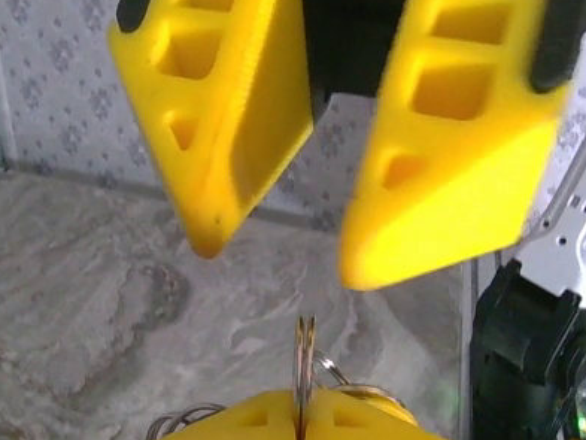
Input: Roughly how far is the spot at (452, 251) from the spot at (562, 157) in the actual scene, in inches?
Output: approx. 27.4 in
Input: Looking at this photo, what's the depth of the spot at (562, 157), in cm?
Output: approx. 71.1 cm
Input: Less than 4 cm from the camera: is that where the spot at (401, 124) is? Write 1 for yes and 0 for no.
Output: 0
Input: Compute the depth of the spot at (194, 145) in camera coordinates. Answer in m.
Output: approx. 0.089 m
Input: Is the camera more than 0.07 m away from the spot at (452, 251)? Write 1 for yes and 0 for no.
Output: 1
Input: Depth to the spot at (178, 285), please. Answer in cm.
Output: approx. 65.0 cm
